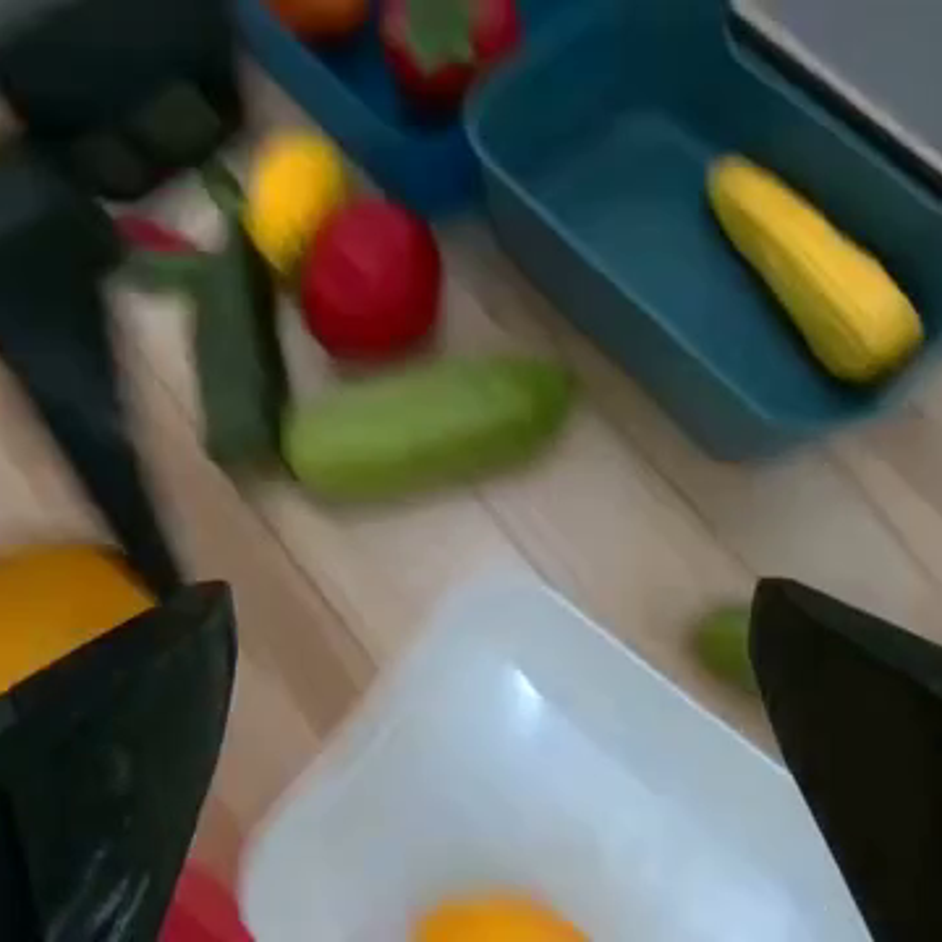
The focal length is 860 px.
Query: If the lemon seen at (296, 181) were slid right in the camera's view with the gripper held still, would the two get closer?
Result: Yes.
Query: Trimming the picture strip by strip from its bottom, does the lemon seen at (296, 181) survive longer than the cucumber seen at (414, 430)?
Result: Yes.
Query: Swinging the camera left or right: which one points it more away from the lemon seen at (296, 181)?
Result: Right.
